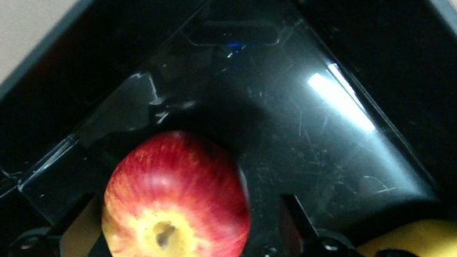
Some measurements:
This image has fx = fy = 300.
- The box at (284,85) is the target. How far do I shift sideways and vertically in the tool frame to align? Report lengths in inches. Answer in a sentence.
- In the end effector's frame, pointing the fingers straight at the box at (284,85) calls for a shift of 2.2 inches to the right and 2.6 inches up.
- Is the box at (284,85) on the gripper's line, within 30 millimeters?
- no
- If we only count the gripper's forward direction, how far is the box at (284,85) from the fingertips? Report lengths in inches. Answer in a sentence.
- In the gripper's forward direction, the gap from the tips to the box at (284,85) measures 0.9 inches.
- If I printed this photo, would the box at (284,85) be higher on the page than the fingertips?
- Yes.
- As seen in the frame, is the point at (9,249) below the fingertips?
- Yes.
